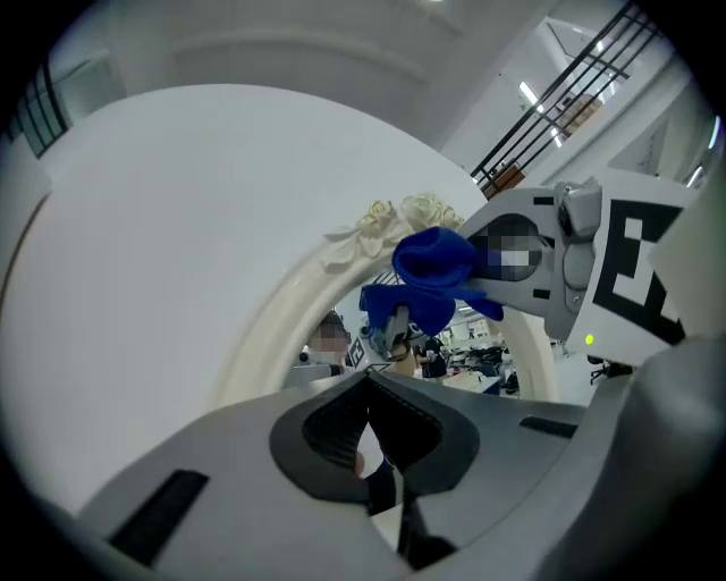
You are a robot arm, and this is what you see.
- the point at (241, 389) range from camera: 8.8 cm
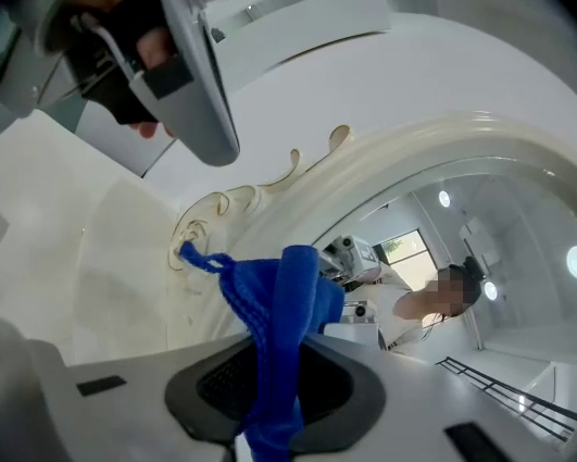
- the point at (186, 138) range from camera: 6.9 cm
